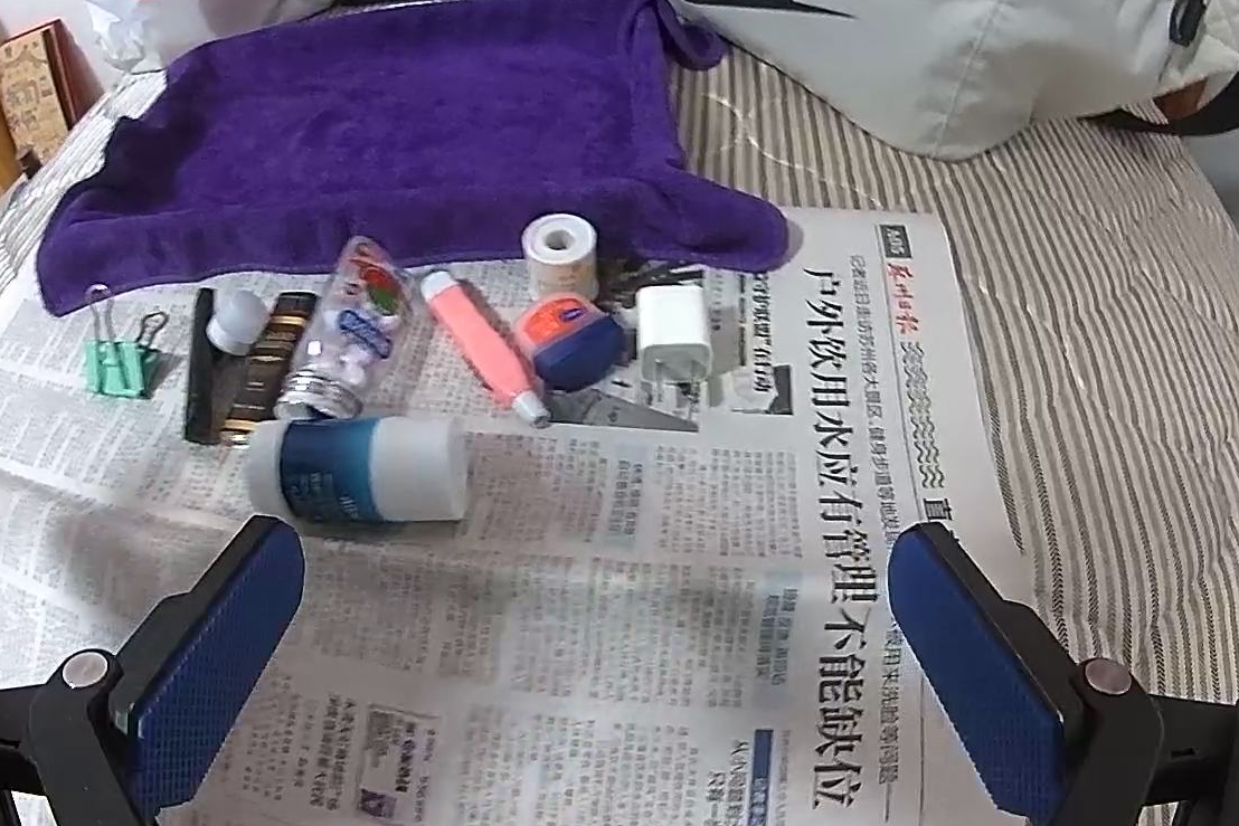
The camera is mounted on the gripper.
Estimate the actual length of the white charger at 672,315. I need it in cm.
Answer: 3.7 cm
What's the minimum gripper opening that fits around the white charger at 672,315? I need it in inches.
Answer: 1.0 in
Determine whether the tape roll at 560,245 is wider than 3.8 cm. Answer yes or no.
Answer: no
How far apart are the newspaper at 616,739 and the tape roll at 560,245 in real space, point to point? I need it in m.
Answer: 0.192 m
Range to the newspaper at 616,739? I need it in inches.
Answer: 7.1 in
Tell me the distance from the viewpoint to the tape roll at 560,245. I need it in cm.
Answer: 28.6 cm
